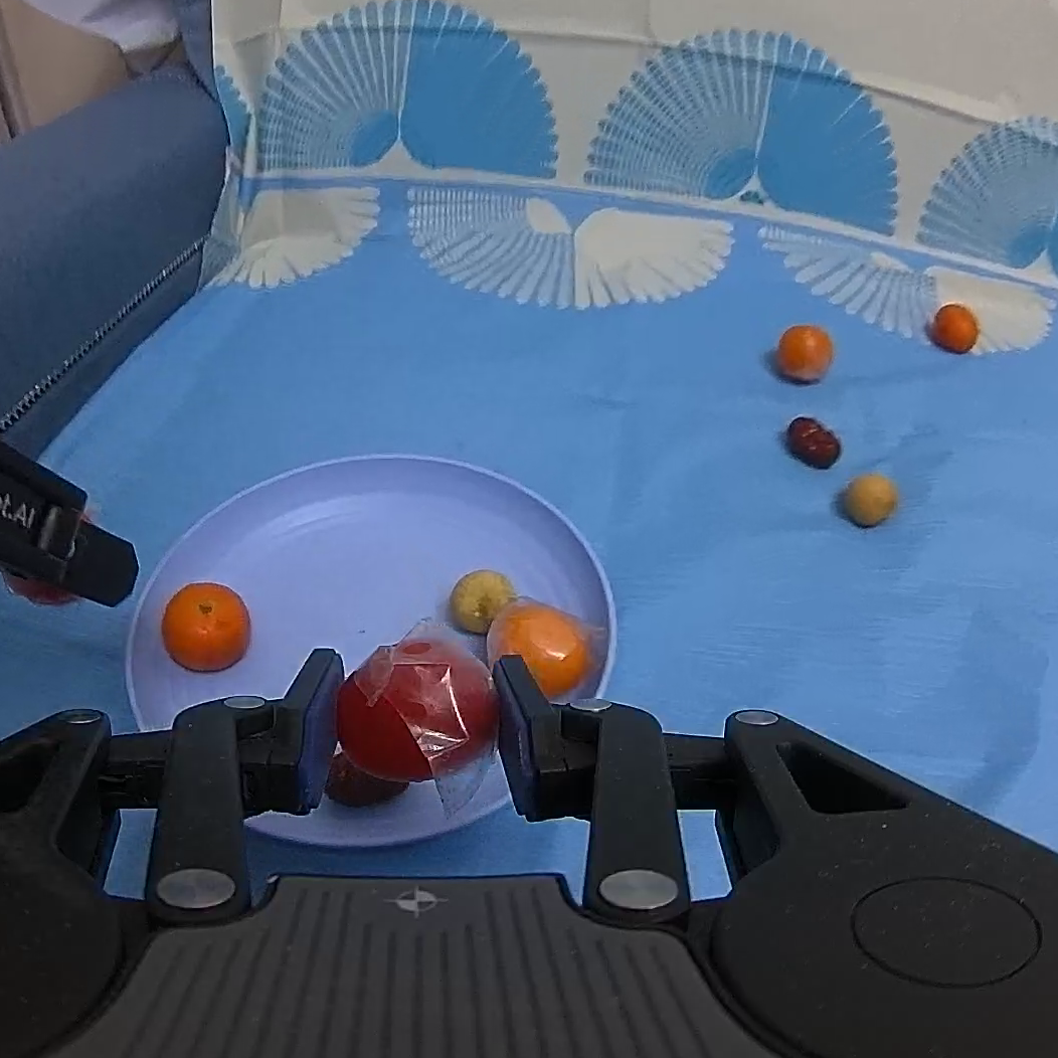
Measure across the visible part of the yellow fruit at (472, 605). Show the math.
Actual span ≈ 2.7 cm
Edges: (456, 625), (500, 573)
Apparent span = sqrt((500 - 456)^2 + (625 - 573)^2) = 68 px
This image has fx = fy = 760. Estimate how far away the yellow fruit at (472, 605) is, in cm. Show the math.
Distance = focal length * actual span / apparent span = 760 * 2.7 / 68 = 30.2 cm
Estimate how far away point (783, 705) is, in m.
0.267
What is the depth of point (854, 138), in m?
0.500
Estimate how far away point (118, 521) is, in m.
0.387
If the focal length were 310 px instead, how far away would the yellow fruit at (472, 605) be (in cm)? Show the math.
Distance = focal length * actual span / apparent span = 310 * 2.7 / 68 = 12.3 cm
